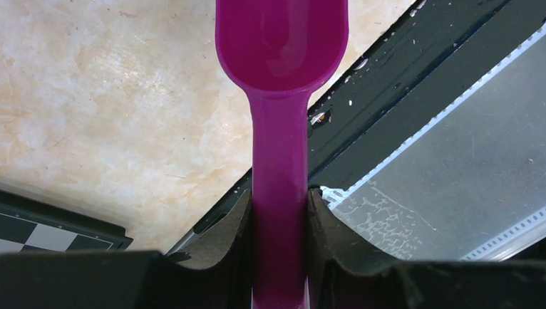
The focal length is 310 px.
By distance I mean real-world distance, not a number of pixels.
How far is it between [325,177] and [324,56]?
0.815ft

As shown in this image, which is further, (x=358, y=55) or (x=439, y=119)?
(x=439, y=119)

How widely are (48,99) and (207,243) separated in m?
0.243

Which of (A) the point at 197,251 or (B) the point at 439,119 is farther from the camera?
(B) the point at 439,119

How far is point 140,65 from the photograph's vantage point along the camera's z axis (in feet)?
0.814

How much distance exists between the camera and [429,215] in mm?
450

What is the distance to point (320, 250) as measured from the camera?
3.45 inches

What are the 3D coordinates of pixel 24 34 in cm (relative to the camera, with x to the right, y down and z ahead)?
(-17.4, -8.4, 22.1)

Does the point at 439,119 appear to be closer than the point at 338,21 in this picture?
No

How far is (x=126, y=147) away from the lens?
0.957ft

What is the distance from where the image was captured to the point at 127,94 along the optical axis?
0.261 m

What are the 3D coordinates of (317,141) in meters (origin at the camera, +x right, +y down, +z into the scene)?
(0.048, -0.014, 0.329)

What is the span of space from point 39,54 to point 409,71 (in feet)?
1.022

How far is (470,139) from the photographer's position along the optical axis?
36.8 cm

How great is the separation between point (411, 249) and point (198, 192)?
1.212ft

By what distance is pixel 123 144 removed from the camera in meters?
0.289

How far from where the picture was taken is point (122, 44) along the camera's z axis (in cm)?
23.6

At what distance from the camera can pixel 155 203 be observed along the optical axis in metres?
0.341

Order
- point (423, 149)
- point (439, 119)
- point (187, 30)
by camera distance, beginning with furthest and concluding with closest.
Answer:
point (423, 149)
point (439, 119)
point (187, 30)

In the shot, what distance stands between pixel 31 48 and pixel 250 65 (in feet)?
0.648

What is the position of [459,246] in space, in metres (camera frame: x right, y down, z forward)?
(0.332, 0.164, 0.532)

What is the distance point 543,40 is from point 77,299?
415mm

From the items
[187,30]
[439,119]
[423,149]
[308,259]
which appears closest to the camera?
[308,259]
